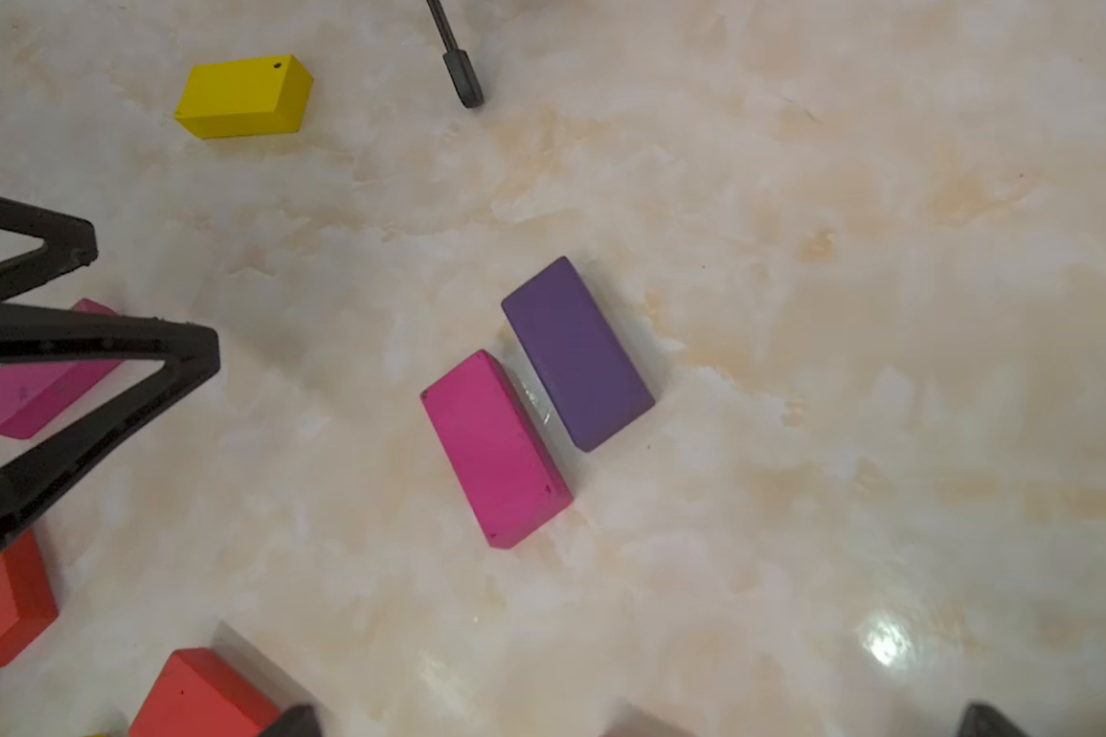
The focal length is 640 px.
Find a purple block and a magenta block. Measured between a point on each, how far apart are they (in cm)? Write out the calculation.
Purple block: pixel (591, 378), depth ≈ 21.7 cm
Magenta block: pixel (507, 474), depth ≈ 21.4 cm
Gap across the image ≈ 4.0 cm
Depth gap = 21.7 − 21.4 = 0.3 cm
Distance = √(gap across the image² + depth gap²) = √(4.0² + 0.3²) = 4.0 cm
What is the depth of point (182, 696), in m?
0.220
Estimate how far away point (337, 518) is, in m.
0.243
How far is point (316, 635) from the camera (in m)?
0.231
